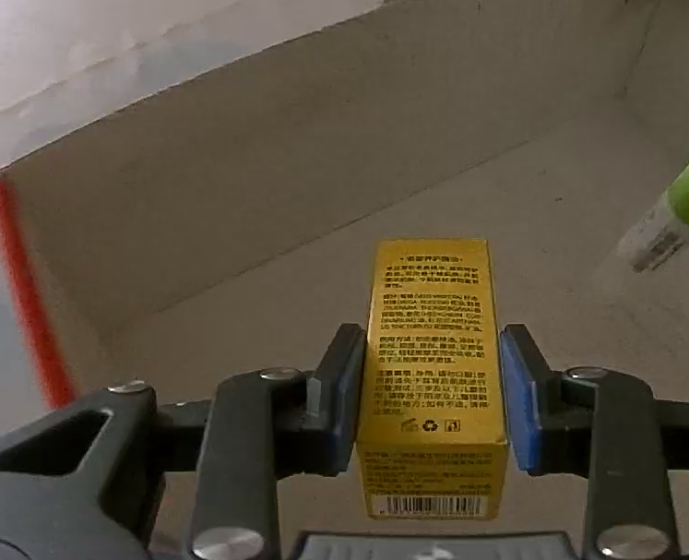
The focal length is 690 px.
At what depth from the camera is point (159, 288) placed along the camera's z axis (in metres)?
0.255

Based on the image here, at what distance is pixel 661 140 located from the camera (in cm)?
30.5

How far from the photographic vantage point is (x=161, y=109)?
0.630 ft

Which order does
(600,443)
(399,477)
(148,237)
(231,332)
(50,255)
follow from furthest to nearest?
(231,332) → (148,237) → (50,255) → (399,477) → (600,443)

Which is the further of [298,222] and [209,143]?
[298,222]

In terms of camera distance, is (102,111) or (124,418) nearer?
(124,418)

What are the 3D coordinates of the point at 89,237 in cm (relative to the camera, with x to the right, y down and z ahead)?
(-8.3, -1.2, 21.4)

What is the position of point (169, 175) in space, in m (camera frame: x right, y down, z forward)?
(-0.056, -0.032, 0.213)

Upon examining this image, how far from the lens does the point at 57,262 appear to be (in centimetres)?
21.4

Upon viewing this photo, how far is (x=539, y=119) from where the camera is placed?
30.0 centimetres

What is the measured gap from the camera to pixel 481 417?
4.77 inches

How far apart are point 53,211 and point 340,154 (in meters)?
0.106

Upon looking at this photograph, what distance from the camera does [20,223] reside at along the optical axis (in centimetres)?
18.0

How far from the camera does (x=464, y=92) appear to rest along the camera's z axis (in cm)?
25.8

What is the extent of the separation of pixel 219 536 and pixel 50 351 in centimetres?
10.6

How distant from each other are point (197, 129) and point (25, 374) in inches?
5.39

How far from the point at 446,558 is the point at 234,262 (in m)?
0.214

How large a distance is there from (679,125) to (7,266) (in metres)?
0.281

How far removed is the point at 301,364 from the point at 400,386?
0.137 m

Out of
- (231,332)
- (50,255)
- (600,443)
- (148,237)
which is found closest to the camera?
(600,443)

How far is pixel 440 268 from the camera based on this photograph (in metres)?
0.154

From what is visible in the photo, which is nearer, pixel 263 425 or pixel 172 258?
pixel 263 425

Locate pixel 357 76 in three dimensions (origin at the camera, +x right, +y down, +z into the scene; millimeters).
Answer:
(4, -67, 223)
